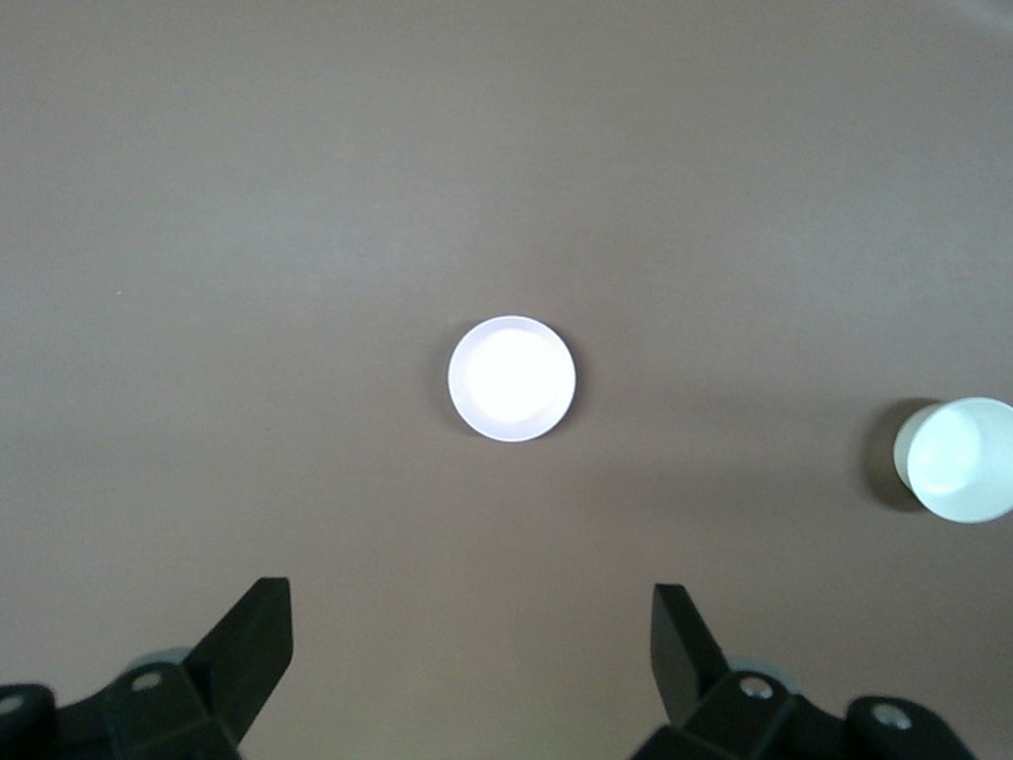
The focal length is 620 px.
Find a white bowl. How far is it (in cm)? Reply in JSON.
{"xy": [512, 379], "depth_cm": 62.2}
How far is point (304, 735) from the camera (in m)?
0.674
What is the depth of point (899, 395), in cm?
61.0
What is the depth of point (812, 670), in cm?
64.3
